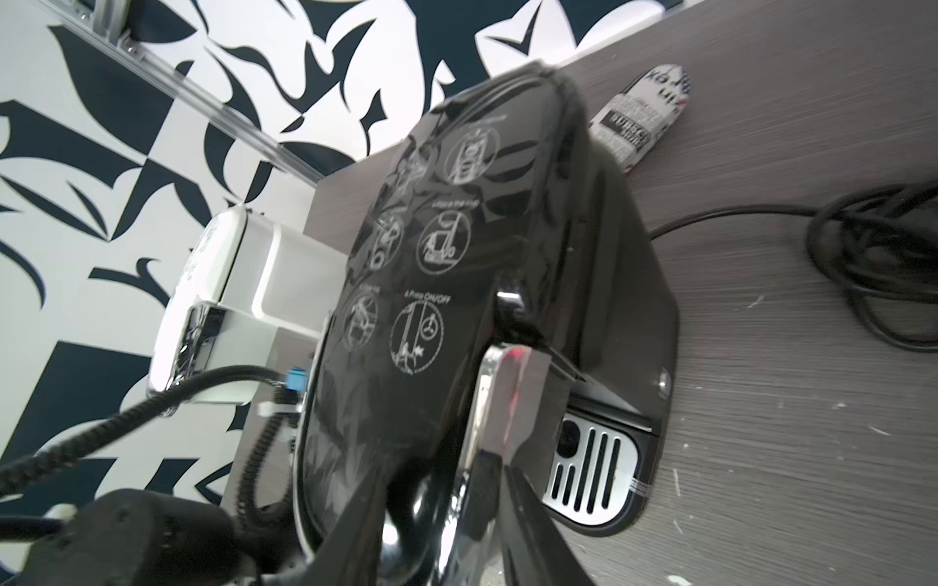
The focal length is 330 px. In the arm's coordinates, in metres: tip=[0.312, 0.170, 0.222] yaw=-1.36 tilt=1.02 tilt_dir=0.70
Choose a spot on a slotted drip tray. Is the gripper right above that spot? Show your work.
Slotted drip tray: pixel (589, 471)
Going straight down, the gripper lands at: (455, 482)
Error right in the image ≈ -0.023 m (measured in the arm's xy plane; from this camera angle, the point appears right of the landing spot)
Error up in the image ≈ -0.009 m (measured in the arm's xy plane; from this camera angle, the point appears above the landing spot)
Image right, in the arm's axes = (cos(yaw), sin(yaw)) = (cos(-1.36), sin(-1.36)) = (0.209, -0.978)
Image up, in the arm's axes = (-sin(yaw), cos(yaw)) = (0.978, 0.209)
Move = error right · image right + error up · image up = -0.023 · (0.209, -0.978) + (-0.009) · (0.978, 0.209) = (-0.014, 0.021) m
Target = tip + move = (0.312, 0.170) + (-0.014, 0.021) = (0.298, 0.191) m
Distance to move = √((-0.014)² + 0.021²) = 0.025 m
Lined up (within 0.02 m)? 0.025 ≥ 0.02, so no
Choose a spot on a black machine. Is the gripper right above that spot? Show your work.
Black machine: pixel (432, 304)
Going straight down, the gripper lands at: (455, 482)
Error right in the image ≈ -0.004 m
Error up in the image ≈ 0.050 m
Image right, in the arm's axes = (cos(yaw), sin(yaw)) = (cos(-1.36), sin(-1.36)) = (0.209, -0.978)
Image up, in the arm's axes = (-sin(yaw), cos(yaw)) = (0.978, 0.209)
Move = error right · image right + error up · image up = -0.004 · (0.209, -0.978) + 0.050 · (0.978, 0.209) = (0.048, 0.014) m
Target = tip + move = (0.312, 0.170) + (0.048, 0.014) = (0.360, 0.184) m
Distance to move = √(0.048² + 0.014²) = 0.050 m
Lined up (within 0.02 m)? 0.050 ≥ 0.02, so no
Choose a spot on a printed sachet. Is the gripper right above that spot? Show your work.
Printed sachet: pixel (645, 116)
Going straight down, the gripper lands at: (455, 482)
Error right in the image ≈ 0.069 m
Error up in the image ≈ 0.256 m
Image right, in the arm's axes = (cos(yaw), sin(yaw)) = (cos(-1.36), sin(-1.36)) = (0.209, -0.978)
Image up, in the arm's axes = (-sin(yaw), cos(yaw)) = (0.978, 0.209)
Move = error right · image right + error up · image up = 0.069 · (0.209, -0.978) + 0.256 · (0.978, 0.209) = (0.265, -0.014) m
Target = tip + move = (0.312, 0.170) + (0.265, -0.014) = (0.577, 0.156) m
Distance to move = √(0.265² + (-0.014)²) = 0.265 m
Lined up (within 0.02 m)? 0.265 ≥ 0.02, so no
